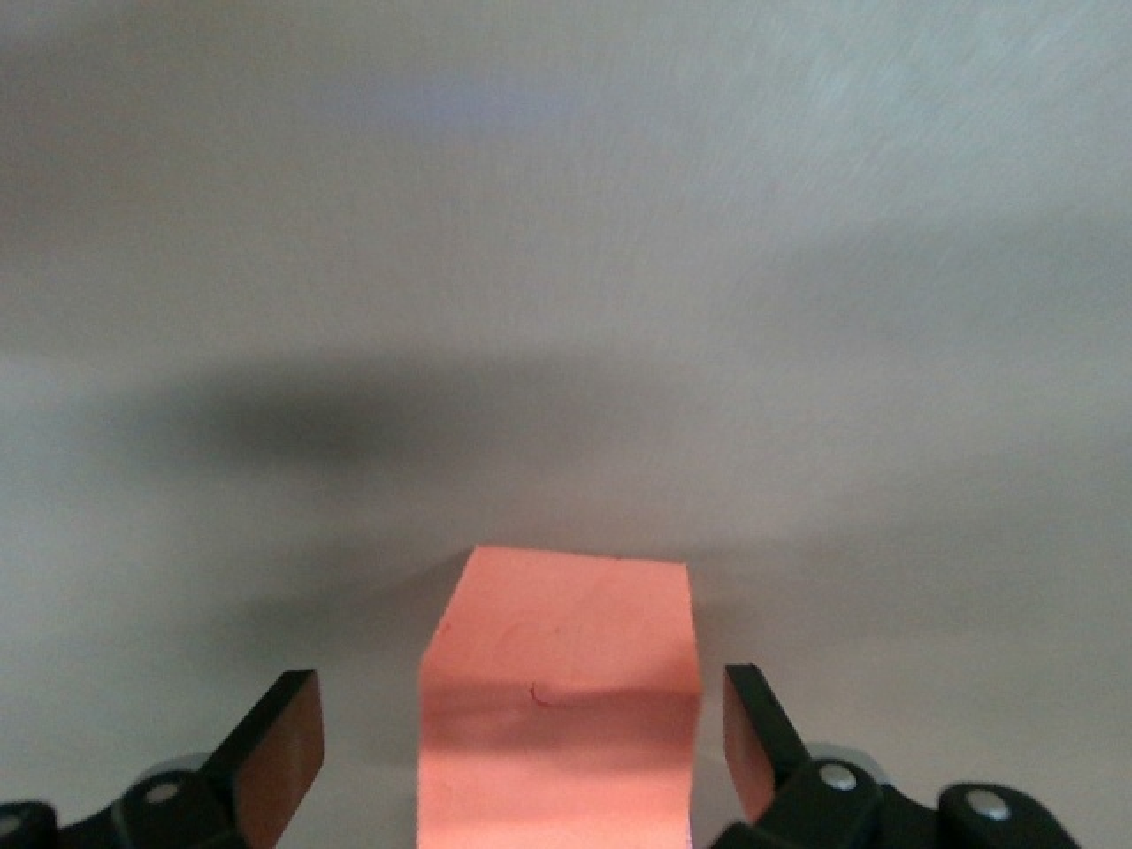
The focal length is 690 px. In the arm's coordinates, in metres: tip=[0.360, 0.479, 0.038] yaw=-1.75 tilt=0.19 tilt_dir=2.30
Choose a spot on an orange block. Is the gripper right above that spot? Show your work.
Orange block: at (559, 667)
Where the gripper would land: (525, 676)
Offset right in the picture ≈ 0.011 m
Offset up in the picture ≈ 0.014 m
Picture right, in the arm's axes = (cos(yaw), sin(yaw)) = (cos(-1.75), sin(-1.75)) = (-0.178, -0.984)
Picture up, in the arm's axes = (-sin(yaw), cos(yaw)) = (0.984, -0.178)
Move = offset right * picture right + offset up * picture up = 0.011 * (-0.178, -0.984) + 0.014 * (0.984, -0.178) = (0.012, -0.013) m
Goal = tip + move = (0.360, 0.479) + (0.012, -0.013) = (0.372, 0.466) m
Length of the move = sqrt(0.012^2 + (-0.013)^2) = 0.018 m
Lined up (within 0.02 m)? 0.018 < 0.02, so yes
